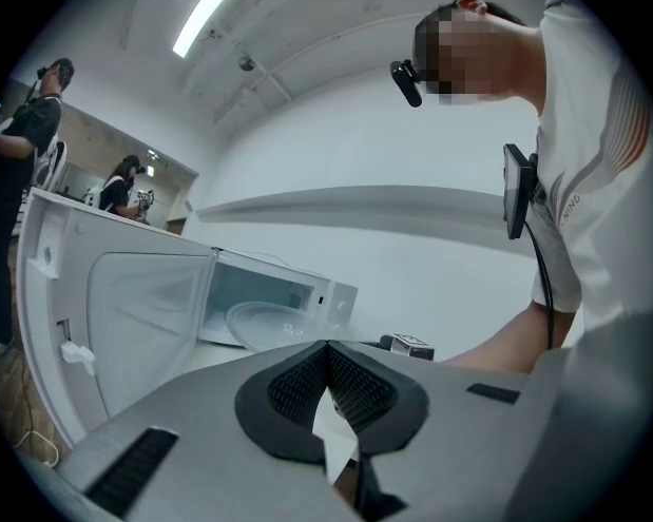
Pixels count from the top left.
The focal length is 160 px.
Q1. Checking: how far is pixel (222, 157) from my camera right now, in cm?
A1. 223.8 cm

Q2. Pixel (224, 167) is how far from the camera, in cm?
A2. 194.9 cm

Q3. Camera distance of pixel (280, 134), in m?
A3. 1.309 m

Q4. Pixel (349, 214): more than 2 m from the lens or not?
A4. no

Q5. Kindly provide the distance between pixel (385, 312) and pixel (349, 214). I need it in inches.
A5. 22.0 in

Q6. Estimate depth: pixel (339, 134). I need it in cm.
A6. 88.9 cm

